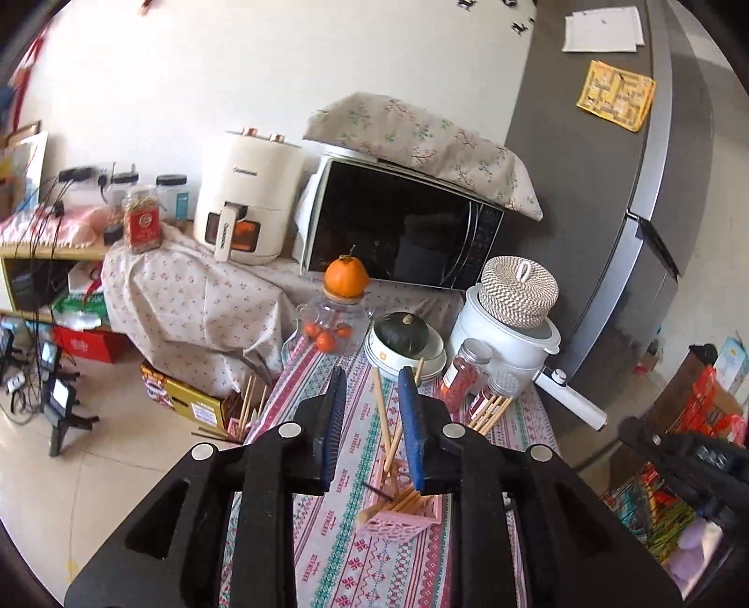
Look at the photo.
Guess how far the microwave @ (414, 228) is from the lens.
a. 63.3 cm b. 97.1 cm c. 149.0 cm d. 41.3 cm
a
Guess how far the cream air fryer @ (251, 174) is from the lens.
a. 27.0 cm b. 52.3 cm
b
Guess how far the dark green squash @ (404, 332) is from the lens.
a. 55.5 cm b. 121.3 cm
a
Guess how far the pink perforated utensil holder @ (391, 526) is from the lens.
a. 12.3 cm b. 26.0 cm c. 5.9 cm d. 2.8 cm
b
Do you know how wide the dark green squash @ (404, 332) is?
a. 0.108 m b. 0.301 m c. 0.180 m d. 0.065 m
a
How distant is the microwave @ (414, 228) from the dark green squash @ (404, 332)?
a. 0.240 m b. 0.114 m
a
